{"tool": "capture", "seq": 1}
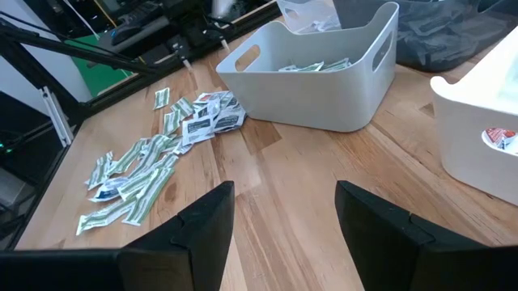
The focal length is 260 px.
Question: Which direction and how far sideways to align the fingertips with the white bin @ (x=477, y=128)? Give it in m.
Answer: 0.120 m to the right

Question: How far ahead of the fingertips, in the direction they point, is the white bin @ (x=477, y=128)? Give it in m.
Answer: Around 0.054 m

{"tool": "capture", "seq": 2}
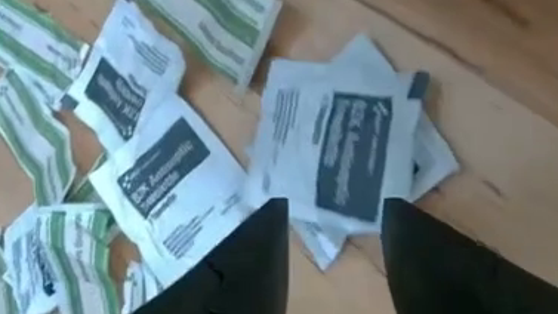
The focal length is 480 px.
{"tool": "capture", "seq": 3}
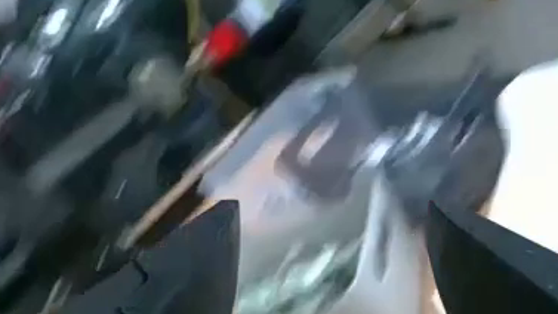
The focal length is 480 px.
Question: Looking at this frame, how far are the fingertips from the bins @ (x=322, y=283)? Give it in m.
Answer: Around 0.269 m

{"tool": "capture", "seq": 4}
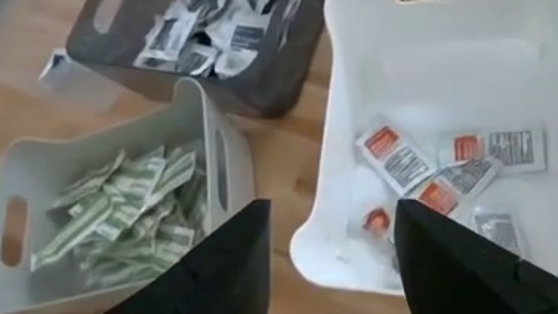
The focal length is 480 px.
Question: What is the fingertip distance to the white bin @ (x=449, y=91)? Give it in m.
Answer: Around 0.258 m

